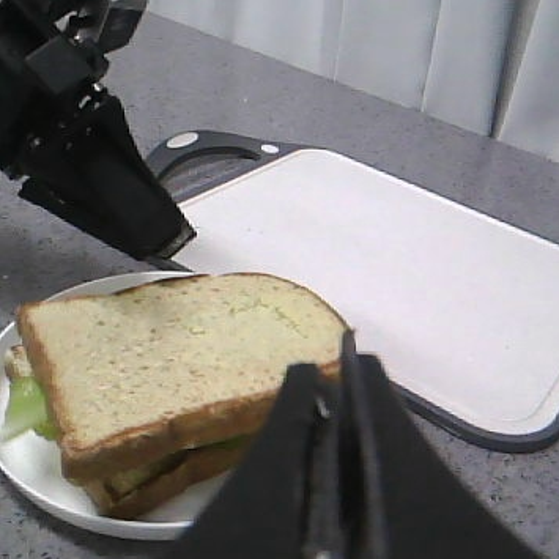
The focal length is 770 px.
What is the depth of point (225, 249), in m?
0.535
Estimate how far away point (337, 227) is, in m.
0.586
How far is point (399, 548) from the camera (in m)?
0.068
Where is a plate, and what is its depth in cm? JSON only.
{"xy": [27, 457], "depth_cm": 34.9}
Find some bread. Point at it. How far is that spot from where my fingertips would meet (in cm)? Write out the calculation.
Where the fingertips would meet: at (341, 419), depth ≈ 11.7 cm
Bread: at (156, 373), depth ≈ 32.8 cm
Forward = object depth − fingertip depth = 32.8 − 11.7 = 21.1 cm
Right of the fingertips ≈ -7.2 cm
Down from the fingertips ≈ 3.8 cm
Distance = √(forward² + right² + down²) = √(21.1² + (-7.2)² + 3.8²) = 22.6 cm
